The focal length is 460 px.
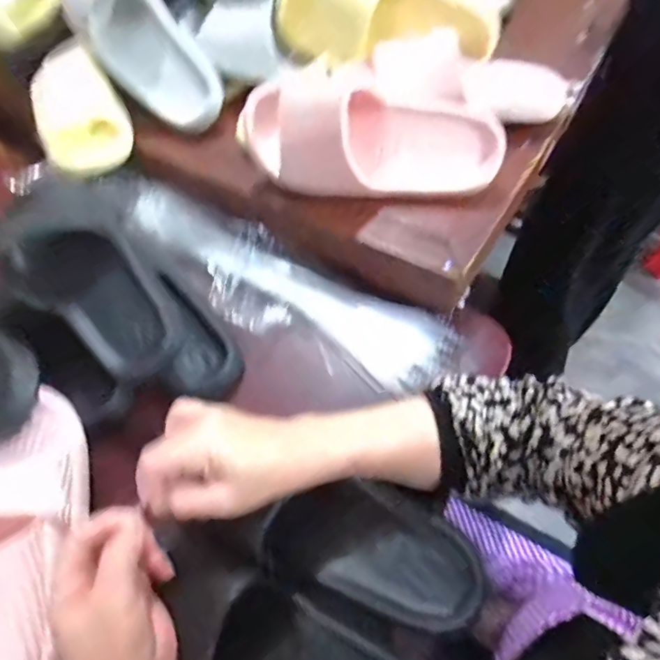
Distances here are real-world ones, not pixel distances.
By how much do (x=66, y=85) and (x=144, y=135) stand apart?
0.10 m

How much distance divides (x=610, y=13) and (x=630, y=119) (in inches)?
20.29

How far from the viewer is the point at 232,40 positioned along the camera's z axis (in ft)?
1.86

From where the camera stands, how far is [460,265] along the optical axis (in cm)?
42.9

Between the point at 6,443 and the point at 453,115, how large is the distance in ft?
1.68

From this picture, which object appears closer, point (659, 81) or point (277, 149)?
point (277, 149)

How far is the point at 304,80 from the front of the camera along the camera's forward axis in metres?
0.51

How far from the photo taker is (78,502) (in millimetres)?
393

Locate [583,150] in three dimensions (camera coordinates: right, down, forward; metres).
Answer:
(0.718, -0.509, 1.295)

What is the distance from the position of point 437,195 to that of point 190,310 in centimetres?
28.8

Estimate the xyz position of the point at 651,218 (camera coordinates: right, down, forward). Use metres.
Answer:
(0.937, -0.324, 1.331)

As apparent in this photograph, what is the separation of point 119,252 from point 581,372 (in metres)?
1.24

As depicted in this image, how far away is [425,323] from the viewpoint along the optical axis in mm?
472

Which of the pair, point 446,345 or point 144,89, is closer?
point 446,345

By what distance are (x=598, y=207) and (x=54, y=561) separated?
5.140 feet

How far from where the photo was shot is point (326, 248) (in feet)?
1.60

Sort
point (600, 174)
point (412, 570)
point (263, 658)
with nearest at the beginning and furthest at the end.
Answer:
point (263, 658) < point (412, 570) < point (600, 174)

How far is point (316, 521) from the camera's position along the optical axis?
362 mm

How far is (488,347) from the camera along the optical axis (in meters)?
0.47

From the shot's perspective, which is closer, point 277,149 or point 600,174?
point 277,149

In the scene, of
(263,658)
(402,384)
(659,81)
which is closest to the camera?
(263,658)

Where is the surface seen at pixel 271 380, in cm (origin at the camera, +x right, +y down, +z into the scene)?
(-6.2, 5.4, 48.6)

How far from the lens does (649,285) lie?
4.502 feet
